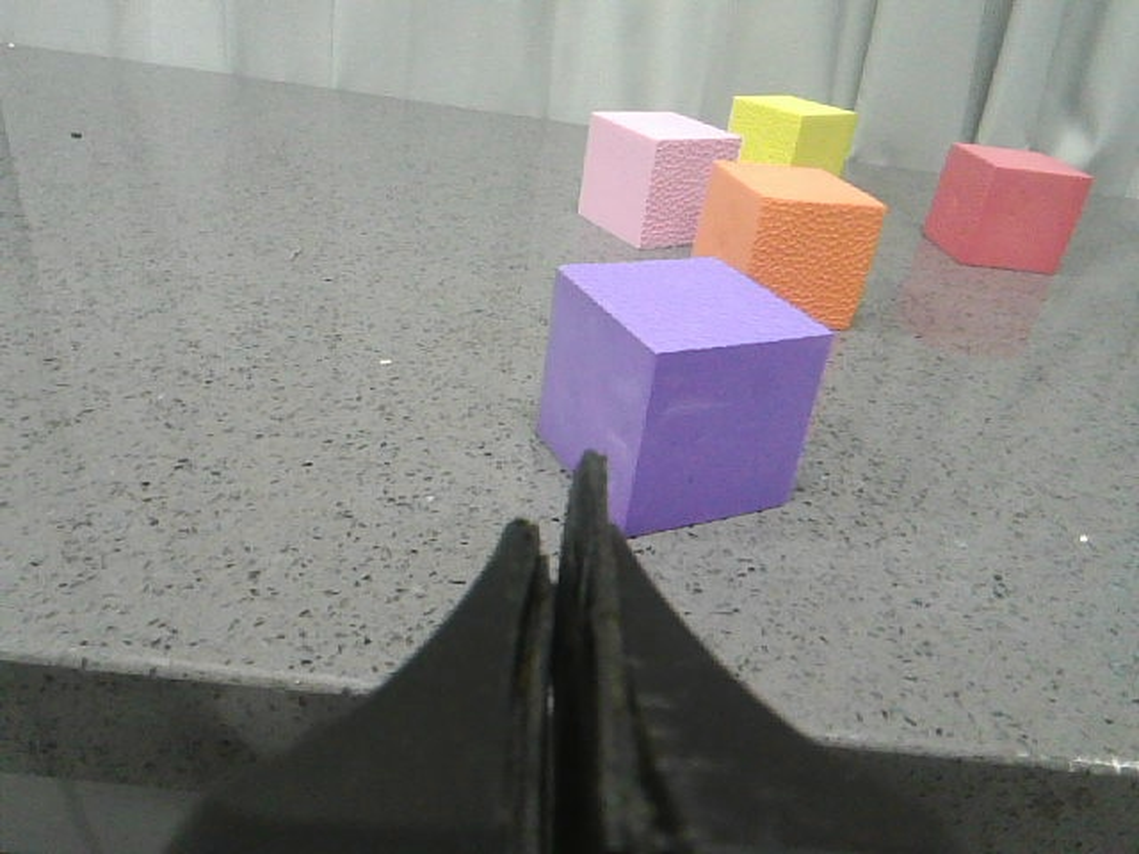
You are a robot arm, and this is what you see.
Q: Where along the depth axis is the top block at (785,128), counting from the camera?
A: 58.1 centimetres
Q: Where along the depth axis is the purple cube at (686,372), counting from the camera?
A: 22.6 centimetres
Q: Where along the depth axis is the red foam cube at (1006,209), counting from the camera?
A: 51.1 centimetres
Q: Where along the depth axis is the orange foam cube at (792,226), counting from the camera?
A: 37.5 centimetres
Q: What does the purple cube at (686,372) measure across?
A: 8.2 centimetres
